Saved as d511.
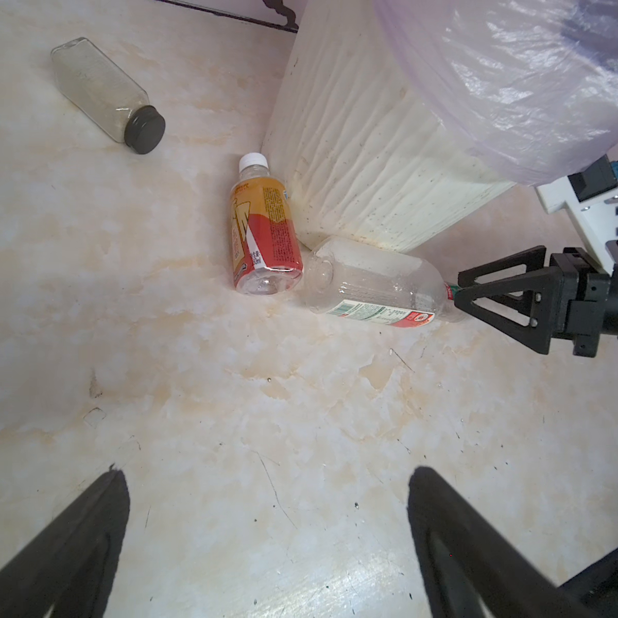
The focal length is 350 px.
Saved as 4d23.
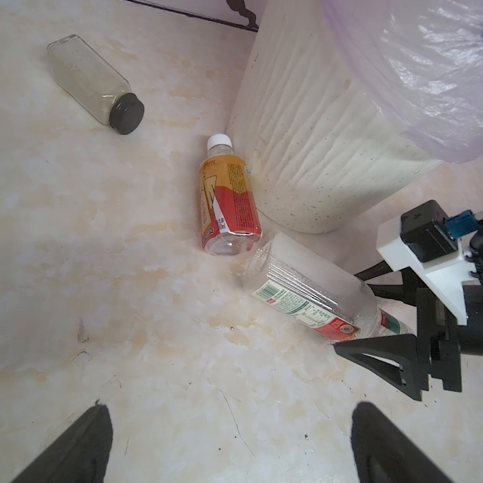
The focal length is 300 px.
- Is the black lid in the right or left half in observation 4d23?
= left
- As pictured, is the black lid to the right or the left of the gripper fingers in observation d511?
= left
